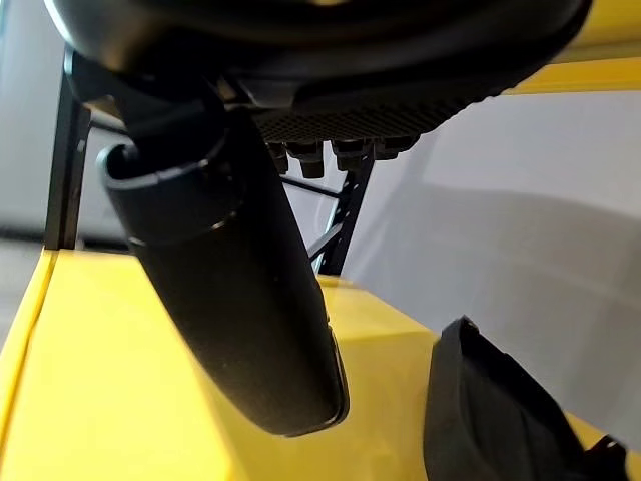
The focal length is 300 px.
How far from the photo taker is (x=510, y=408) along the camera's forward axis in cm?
14.6

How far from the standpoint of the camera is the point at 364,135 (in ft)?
0.254

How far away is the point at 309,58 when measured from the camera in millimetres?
48

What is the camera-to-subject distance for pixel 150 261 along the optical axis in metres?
0.060

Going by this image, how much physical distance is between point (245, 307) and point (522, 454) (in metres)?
0.146

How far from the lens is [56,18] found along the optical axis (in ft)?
0.144

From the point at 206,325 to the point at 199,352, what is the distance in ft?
0.039

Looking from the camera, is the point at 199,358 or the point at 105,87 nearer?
the point at 105,87

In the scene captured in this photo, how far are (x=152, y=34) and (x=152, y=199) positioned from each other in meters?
0.025

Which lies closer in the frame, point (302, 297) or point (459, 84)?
point (459, 84)

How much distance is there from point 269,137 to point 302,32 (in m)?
0.036

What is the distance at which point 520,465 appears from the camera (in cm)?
13.0

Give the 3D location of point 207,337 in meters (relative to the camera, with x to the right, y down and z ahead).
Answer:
(-0.027, 0.021, 0.072)

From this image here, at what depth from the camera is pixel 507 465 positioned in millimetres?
126

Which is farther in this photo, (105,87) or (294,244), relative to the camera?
(294,244)

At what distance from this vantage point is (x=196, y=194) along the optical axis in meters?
0.055

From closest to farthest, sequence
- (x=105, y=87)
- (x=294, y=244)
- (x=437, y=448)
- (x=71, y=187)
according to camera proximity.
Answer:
(x=105, y=87) < (x=294, y=244) < (x=437, y=448) < (x=71, y=187)

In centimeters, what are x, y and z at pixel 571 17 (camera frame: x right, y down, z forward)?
(4.0, -3.7, 4.8)

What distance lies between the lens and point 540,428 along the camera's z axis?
0.479ft

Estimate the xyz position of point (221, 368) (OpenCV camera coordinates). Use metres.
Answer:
(-0.025, 0.030, 0.078)

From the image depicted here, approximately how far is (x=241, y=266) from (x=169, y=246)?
14 millimetres

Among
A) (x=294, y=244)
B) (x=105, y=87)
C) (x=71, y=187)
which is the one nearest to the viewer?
(x=105, y=87)
